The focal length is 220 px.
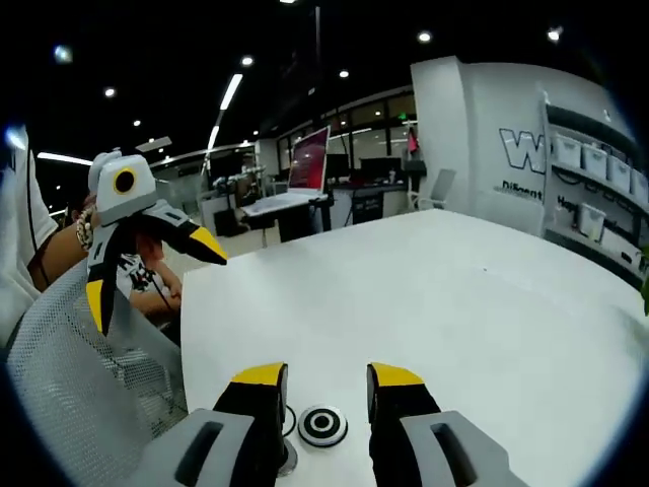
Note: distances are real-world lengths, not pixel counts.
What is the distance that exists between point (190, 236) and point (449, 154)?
7.940 feet

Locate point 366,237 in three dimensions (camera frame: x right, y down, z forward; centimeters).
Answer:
(12.1, -6.1, 65.1)

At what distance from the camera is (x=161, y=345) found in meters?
0.219

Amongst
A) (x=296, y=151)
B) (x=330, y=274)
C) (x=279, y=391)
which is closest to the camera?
(x=279, y=391)

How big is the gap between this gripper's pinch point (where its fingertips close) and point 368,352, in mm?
141

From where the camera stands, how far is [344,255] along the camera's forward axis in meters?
0.531

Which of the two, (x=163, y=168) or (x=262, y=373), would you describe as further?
(x=163, y=168)

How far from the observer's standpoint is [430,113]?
5.949 ft

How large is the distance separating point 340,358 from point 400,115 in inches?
148.36

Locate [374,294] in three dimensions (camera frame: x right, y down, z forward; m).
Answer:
(0.083, 0.064, 0.364)

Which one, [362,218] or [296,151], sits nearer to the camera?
[296,151]

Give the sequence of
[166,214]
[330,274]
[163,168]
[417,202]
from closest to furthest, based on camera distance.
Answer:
[166,214], [330,274], [417,202], [163,168]

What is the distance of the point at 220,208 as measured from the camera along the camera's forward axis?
3.496 metres

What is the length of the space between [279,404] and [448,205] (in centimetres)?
241.4

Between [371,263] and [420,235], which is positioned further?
[420,235]

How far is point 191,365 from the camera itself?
218 mm

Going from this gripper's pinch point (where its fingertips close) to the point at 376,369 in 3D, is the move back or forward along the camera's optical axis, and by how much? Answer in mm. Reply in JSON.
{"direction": "back", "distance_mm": 30}

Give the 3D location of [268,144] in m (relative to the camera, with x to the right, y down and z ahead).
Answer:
(-1.536, -2.951, 4.889)

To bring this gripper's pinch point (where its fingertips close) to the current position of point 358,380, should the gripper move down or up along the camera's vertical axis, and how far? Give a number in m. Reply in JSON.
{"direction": "down", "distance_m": 0.074}

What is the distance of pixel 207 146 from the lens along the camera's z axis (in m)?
4.348

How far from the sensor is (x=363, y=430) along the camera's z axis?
0.150 meters

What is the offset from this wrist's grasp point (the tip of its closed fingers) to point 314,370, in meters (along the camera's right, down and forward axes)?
(-0.018, 0.069, 0.099)

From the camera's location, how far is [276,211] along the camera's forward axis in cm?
64.3

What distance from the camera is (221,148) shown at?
180.12 inches

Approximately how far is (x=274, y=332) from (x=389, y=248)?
38.6cm

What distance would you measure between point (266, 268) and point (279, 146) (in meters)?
5.458

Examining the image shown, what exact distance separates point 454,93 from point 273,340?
261.4cm
